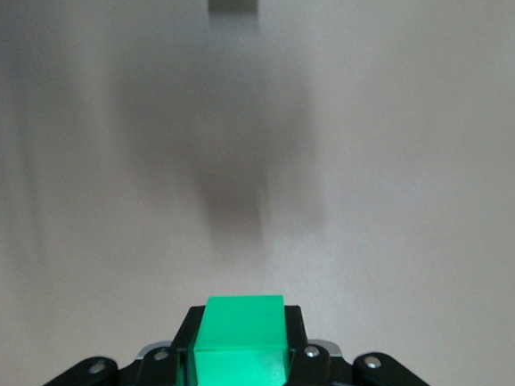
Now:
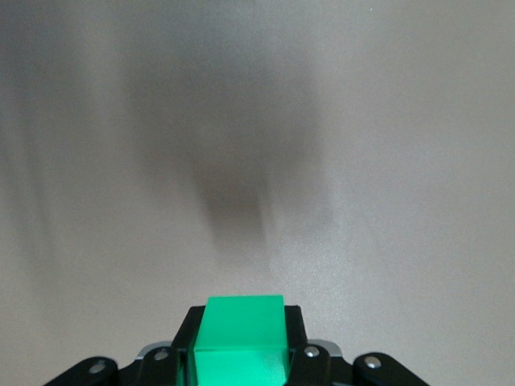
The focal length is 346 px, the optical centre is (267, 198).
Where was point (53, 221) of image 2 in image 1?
[45, 220]
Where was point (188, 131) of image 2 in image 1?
[186, 133]
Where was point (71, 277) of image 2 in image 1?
[63, 276]
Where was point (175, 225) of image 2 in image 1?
[170, 226]
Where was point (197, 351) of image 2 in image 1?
on the gripper
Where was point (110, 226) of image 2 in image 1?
[104, 226]
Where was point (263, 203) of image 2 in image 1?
[258, 206]
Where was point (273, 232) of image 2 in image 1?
[267, 234]
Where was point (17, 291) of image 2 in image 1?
[6, 289]
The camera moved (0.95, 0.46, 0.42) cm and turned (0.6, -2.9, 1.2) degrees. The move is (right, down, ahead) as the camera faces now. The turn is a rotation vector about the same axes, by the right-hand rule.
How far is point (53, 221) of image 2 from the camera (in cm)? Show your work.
Match in image 1: (45, 220)
Lens distortion: small
With the camera's turn undone = (45, 220) rotated by (-0.6, 2.9, -1.2) degrees = (69, 227)
Parallax in x = 69 - 53 = 16 px
Pixels from centre = 69 - 267 = -198 px
Depth = (focal length * move right - pixels from centre * move ahead) / parallax = (346 * 0.95 - (-198) * 0.42) / 16 = (328.7 - (-83.16)) / 16 = 411.86 / 16 = 25.7 cm
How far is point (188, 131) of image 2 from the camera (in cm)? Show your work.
Match in image 1: (186, 133)
Lens distortion: small
With the camera's turn undone = (186, 133) rotated by (-0.6, 2.9, -1.2) degrees = (203, 139)
Parallax in x = 203 - 188 = 15 px
Pixels from centre = 203 - 267 = -64 px
Depth = (focal length * move right - pixels from centre * move ahead) / parallax = (346 * 0.95 - (-64) * 0.42) / 15 = (328.7 - (-26.88)) / 15 = 355.58 / 15 = 23.7 cm
